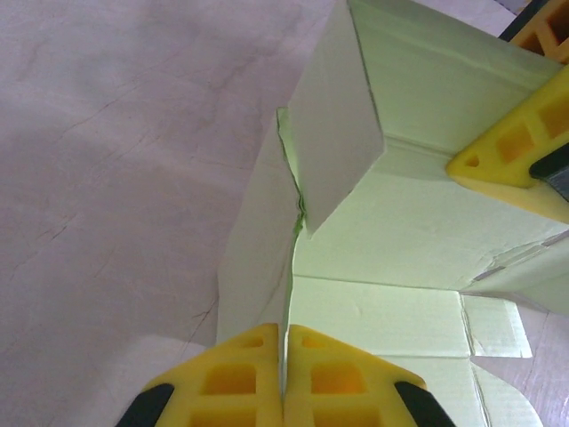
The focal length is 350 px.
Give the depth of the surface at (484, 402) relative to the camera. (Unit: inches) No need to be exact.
Approx. 7 inches
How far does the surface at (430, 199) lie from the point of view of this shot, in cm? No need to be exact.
Approx. 13 centimeters
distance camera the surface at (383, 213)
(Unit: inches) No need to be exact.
Approx. 5 inches
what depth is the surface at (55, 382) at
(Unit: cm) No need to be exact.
Approx. 14 centimeters
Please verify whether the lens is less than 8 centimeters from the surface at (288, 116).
Nope
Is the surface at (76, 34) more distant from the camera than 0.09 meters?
Yep
